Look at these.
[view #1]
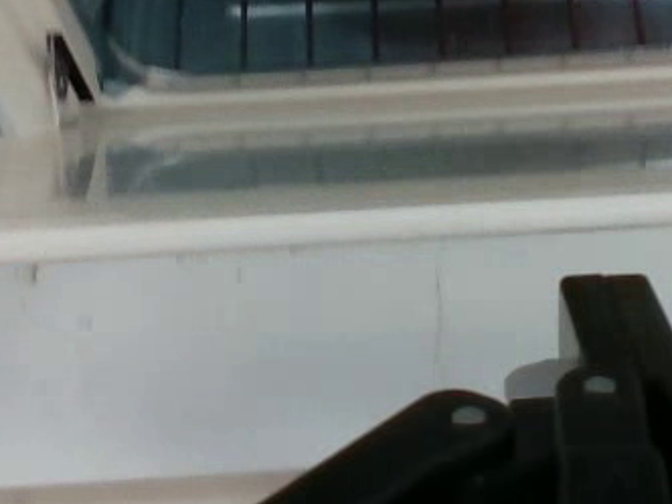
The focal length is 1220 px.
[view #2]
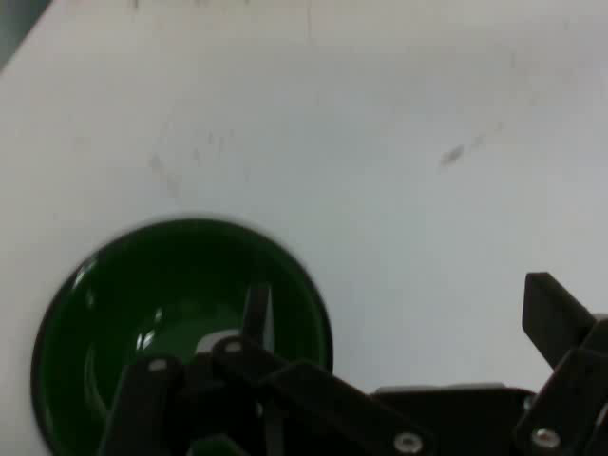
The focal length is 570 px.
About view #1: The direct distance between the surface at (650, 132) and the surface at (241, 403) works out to 165 mm.
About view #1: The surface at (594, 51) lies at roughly 449 mm from the camera.
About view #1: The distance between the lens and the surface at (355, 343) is 403 mm.
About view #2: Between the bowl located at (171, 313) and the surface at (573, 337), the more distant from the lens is the bowl located at (171, 313).
